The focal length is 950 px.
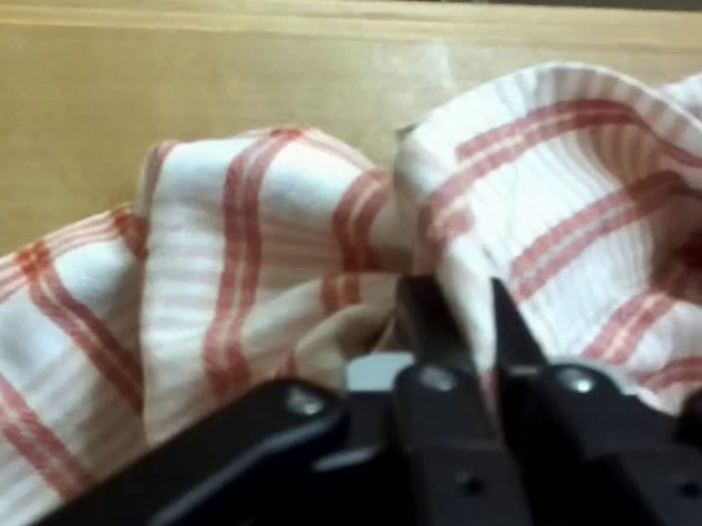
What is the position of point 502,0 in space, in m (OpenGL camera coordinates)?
(0.151, 0.266, -0.969)

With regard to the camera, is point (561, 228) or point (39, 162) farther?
point (39, 162)

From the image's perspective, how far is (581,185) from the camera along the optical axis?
0.201m

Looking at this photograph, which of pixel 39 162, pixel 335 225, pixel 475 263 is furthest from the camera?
pixel 39 162

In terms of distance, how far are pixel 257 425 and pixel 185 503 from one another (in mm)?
18

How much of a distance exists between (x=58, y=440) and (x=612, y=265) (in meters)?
0.132

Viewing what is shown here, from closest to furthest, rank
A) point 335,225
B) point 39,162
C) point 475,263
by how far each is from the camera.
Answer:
1. point 475,263
2. point 335,225
3. point 39,162

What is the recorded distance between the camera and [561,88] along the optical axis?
196 mm

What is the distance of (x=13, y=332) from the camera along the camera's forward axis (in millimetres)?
224

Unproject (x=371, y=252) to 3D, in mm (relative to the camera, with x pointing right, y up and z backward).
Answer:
(4, 2, -196)

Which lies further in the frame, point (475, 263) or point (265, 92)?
point (265, 92)

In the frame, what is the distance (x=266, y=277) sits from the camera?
8.01 inches

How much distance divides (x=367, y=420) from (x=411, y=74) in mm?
170

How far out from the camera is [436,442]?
10.9 centimetres

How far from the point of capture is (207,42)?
0.264 m

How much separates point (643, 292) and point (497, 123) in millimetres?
50

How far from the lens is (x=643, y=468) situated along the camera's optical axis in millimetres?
104

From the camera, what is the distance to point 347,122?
273 millimetres

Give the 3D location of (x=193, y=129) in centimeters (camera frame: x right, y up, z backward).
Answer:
(-4.4, 3.7, -26.2)

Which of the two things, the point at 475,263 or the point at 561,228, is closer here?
the point at 475,263

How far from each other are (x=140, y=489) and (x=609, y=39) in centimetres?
23.7

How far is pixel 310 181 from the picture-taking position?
7.72 inches

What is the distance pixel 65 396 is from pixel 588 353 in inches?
4.71
